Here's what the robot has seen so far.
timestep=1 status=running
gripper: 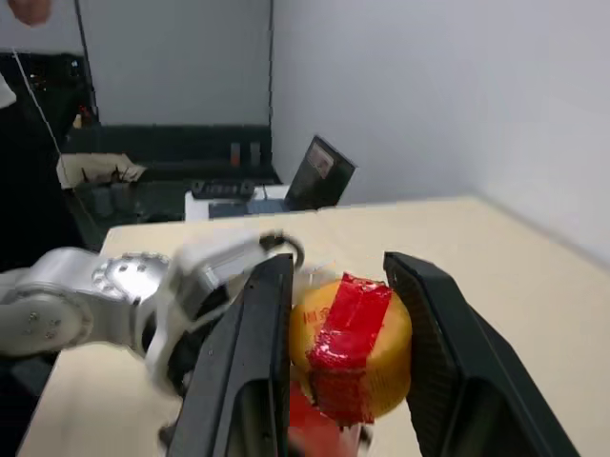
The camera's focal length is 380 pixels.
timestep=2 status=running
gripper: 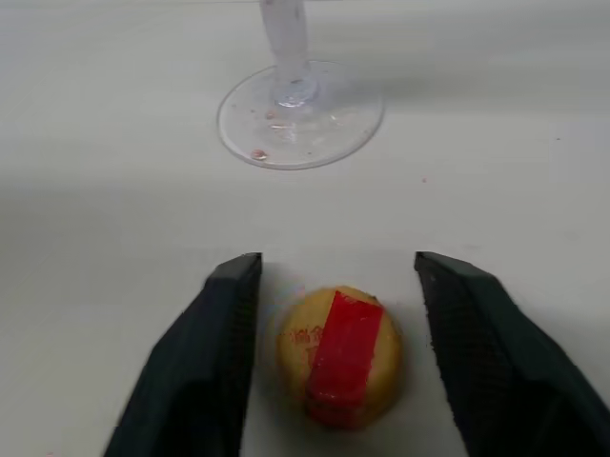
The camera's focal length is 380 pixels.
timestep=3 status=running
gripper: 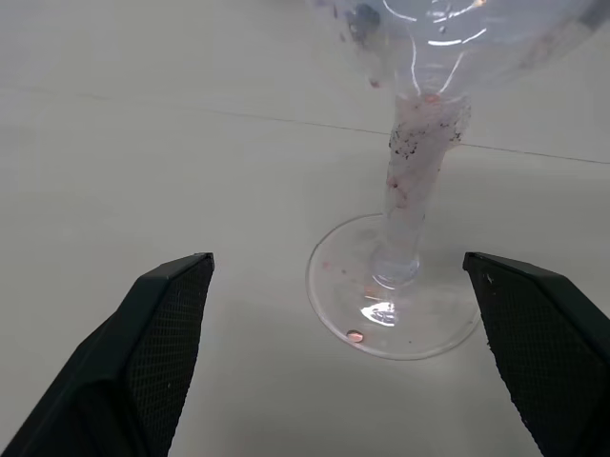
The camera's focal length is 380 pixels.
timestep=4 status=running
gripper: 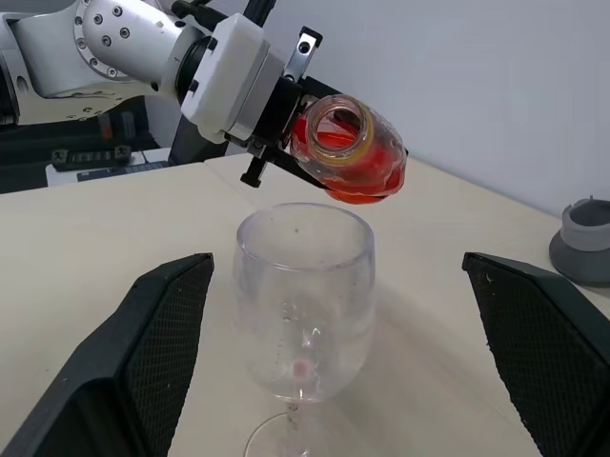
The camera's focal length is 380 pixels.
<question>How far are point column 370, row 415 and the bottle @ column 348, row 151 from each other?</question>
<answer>I'd say 0.204 metres.</answer>
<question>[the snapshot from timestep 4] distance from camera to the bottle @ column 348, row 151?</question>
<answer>It's about 0.182 metres away.</answer>
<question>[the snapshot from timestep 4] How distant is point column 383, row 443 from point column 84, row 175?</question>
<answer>It comes to 0.948 metres.</answer>
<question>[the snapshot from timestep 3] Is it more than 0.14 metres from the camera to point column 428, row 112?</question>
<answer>No</answer>
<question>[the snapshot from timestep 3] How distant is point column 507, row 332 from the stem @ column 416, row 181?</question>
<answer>0.048 metres or so.</answer>
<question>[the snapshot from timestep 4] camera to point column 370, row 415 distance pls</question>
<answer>0.278 metres from the camera.</answer>
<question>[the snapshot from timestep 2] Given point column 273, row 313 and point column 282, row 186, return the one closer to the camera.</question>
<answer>Point column 273, row 313 is closer to the camera.</answer>
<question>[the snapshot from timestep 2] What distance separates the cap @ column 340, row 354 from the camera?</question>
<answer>Looks like 0.081 metres.</answer>
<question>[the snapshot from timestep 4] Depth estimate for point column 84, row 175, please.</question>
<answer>It's roughly 0.935 metres from the lens.</answer>
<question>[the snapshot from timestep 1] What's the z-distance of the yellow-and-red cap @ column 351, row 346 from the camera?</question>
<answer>The depth is 0.071 metres.</answer>
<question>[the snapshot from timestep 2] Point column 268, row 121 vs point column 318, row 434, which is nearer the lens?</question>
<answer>I'd say point column 318, row 434.</answer>
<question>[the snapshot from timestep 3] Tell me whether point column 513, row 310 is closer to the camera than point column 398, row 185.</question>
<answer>Yes</answer>
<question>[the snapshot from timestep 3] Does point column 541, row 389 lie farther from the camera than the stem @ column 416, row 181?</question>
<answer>No</answer>
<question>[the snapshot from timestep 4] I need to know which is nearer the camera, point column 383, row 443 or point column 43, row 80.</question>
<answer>Closer: point column 43, row 80</answer>
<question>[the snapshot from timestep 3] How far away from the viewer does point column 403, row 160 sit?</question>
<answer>The depth is 0.106 metres.</answer>
